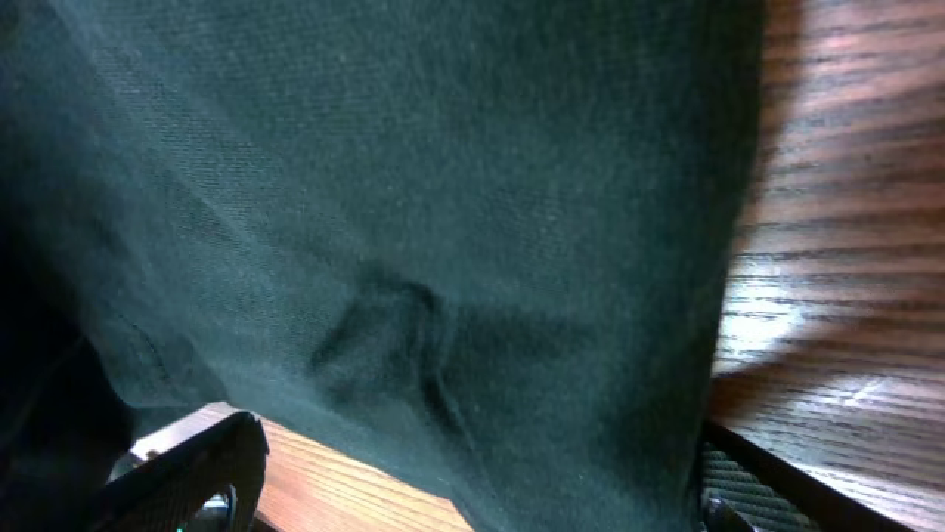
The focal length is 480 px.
the cloth at (369, 209) left-right offset from the jaws (cm; use signs: + is right): -1.9
fingers-to-cloth at (369, 209) vertical offset, gripper frame (cm; use signs: + is down): -4.2
fingertip advance needed to reach the cloth at (369, 209) (cm): 1.9
